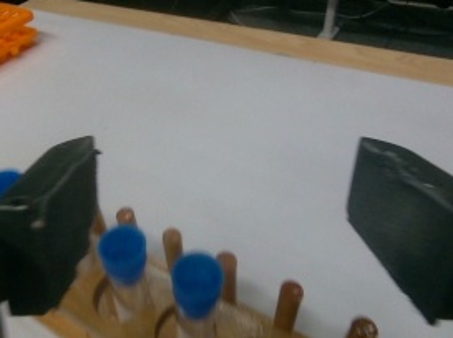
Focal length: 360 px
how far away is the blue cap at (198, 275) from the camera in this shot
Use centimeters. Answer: 11.3 cm
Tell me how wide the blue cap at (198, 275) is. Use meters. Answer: 0.015 m
